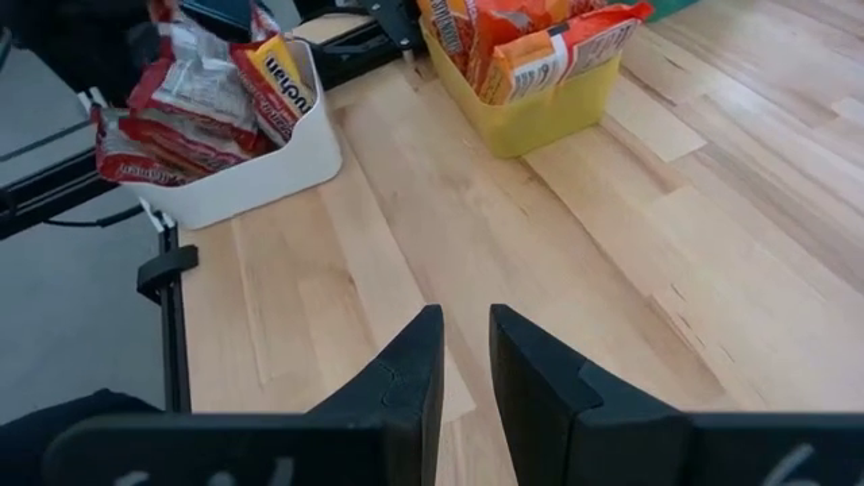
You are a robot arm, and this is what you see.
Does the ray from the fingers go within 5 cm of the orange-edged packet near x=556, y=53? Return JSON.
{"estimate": false}
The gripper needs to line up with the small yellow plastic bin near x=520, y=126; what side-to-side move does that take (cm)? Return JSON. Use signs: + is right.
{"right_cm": 6.5}
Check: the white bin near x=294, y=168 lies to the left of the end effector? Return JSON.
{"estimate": true}
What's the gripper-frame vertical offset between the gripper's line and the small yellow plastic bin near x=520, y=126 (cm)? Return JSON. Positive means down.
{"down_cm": -2.0}
